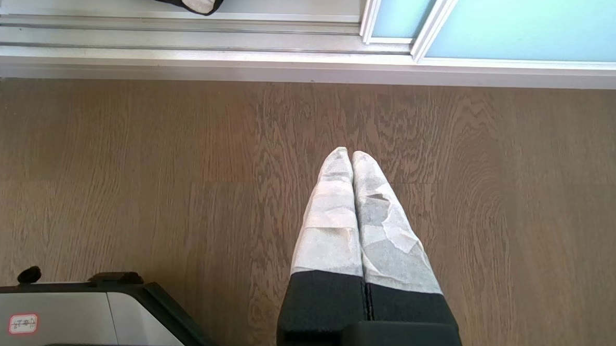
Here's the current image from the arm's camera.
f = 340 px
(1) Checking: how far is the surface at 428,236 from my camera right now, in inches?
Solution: Its depth is about 26.2 in.
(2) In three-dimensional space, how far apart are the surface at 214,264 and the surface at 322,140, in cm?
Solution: Somewhere around 33.2 cm.
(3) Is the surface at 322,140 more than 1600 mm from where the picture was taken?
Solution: No.
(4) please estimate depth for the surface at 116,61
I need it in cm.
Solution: It's about 68.6 cm away.
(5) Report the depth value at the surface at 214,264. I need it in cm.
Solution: I'd estimate 66.0 cm.
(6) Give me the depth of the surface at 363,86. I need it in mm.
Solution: Maybe 736 mm.
